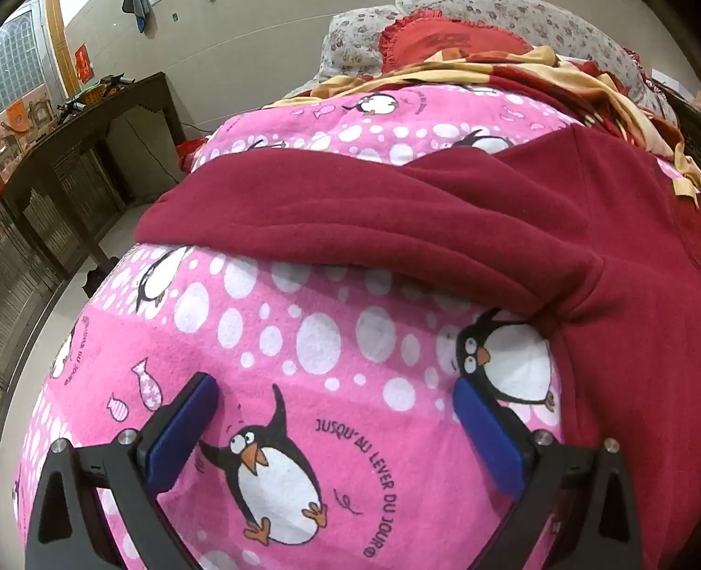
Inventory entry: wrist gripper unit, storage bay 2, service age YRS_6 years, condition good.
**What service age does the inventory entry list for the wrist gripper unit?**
YRS_6 years

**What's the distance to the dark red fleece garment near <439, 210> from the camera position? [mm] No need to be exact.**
The estimated depth of the dark red fleece garment near <439, 210> from the camera is 99 mm.

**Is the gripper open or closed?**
The gripper is open.

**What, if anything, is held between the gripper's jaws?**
Nothing

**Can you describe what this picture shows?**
A two-jawed gripper with blue pads reaches over a bed where clothing and patterned fabrics are laid out, with a dark table by the wall to the left.

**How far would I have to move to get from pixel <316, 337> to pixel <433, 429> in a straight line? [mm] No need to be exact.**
The estimated distance from pixel <433, 429> to pixel <316, 337> is 58 mm.

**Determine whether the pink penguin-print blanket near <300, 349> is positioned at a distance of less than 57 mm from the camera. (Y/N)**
N

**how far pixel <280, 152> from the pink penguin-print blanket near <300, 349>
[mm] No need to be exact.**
The straight-line distance between pixel <280, 152> and the pink penguin-print blanket near <300, 349> is 112 mm.

